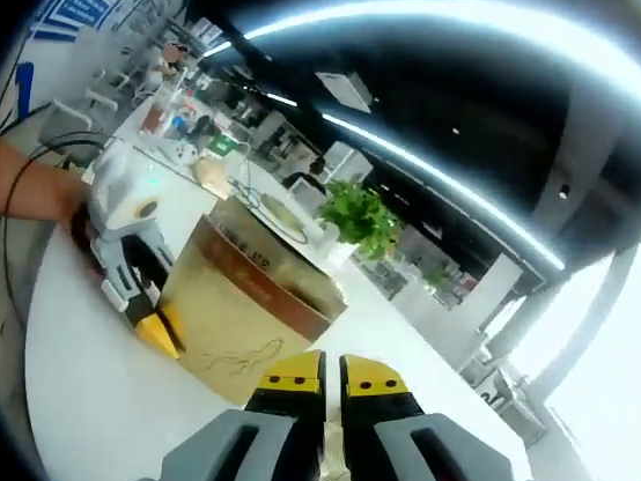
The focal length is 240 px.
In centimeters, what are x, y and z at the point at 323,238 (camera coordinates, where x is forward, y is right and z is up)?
(98.5, 1.2, 0.7)

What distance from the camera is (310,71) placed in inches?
156.22

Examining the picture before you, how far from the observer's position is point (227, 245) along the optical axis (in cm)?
16.3

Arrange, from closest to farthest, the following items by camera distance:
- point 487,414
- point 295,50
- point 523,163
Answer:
point 487,414
point 523,163
point 295,50

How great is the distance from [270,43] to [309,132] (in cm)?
251.3

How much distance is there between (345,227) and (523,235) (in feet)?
12.661

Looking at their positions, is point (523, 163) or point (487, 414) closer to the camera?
point (487, 414)

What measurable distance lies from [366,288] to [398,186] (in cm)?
540.9

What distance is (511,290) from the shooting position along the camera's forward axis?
4.192 m

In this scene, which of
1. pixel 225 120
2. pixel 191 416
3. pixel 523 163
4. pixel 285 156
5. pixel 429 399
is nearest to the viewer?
pixel 191 416

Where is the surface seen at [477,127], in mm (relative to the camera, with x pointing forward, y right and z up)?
(2333, 1894, 1392)

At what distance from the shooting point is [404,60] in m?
2.257

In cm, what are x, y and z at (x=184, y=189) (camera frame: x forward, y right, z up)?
(53.3, -33.9, 12.4)

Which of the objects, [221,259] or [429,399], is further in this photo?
[429,399]

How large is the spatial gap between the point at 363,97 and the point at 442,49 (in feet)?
6.361

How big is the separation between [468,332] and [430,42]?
2619mm

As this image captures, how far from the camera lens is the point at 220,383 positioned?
0.195 meters

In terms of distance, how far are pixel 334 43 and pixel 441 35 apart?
6.019 feet

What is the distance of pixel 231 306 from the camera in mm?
174

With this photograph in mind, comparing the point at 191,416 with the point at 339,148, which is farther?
the point at 339,148

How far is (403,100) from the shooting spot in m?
3.017

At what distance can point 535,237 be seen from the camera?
2858mm

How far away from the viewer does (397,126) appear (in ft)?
12.410
